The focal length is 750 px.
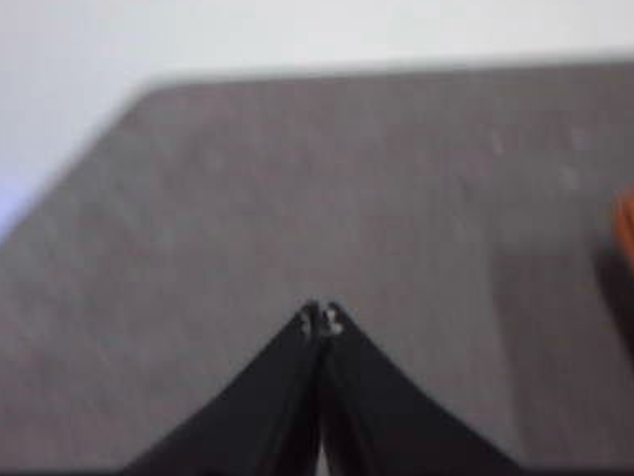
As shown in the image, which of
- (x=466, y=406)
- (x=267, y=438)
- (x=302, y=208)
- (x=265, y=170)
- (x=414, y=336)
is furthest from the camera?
(x=265, y=170)

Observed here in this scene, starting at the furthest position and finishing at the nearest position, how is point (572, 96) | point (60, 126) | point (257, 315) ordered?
point (60, 126) → point (572, 96) → point (257, 315)

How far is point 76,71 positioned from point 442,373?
0.561m

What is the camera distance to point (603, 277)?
433 millimetres

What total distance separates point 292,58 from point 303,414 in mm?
690

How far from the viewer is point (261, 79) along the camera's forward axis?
776 mm

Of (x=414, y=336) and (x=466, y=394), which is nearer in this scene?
(x=466, y=394)

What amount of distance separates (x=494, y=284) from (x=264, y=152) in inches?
10.01

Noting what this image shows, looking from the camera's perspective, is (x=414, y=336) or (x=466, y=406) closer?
(x=466, y=406)

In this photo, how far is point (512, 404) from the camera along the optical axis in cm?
36.0

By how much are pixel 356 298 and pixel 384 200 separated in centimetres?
11.5

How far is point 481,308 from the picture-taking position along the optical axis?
1.381 feet

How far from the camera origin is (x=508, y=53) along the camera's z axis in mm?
746

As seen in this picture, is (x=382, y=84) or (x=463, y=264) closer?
(x=463, y=264)

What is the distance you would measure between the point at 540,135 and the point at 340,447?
53.0 centimetres

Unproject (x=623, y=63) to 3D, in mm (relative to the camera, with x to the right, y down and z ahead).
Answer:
(293, -167, 706)

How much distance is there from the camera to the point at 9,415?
38.7cm

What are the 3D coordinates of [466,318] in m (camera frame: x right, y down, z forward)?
(0.082, 0.044, 0.415)

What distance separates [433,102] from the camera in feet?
2.203

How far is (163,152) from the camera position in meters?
0.646

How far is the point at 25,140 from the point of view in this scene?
0.811 m

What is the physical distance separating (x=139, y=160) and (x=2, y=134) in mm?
262

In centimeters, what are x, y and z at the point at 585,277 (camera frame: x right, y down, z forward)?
(15.5, 2.3, 43.5)
